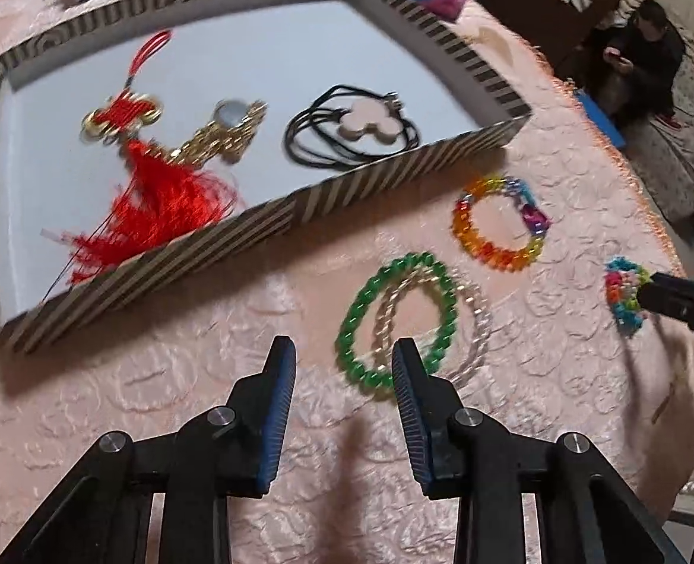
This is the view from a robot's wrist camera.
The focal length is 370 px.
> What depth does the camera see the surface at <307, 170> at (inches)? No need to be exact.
7in.
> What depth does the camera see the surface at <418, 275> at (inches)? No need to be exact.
7in.
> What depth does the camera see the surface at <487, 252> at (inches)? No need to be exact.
8in.
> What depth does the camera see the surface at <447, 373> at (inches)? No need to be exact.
6in.
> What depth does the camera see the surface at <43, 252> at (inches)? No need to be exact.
5in.
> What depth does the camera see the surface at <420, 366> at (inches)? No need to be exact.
4in.
